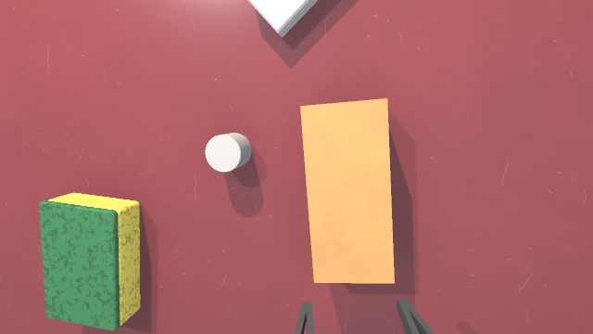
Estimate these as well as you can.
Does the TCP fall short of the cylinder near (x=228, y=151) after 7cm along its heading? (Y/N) Y.
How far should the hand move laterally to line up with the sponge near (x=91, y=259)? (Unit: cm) 18.6cm to the left.
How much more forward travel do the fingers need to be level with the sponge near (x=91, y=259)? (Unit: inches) Approx. 4.0in.
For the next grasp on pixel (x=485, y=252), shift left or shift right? Right.
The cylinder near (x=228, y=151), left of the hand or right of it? Left.
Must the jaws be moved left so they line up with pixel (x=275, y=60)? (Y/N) Y.
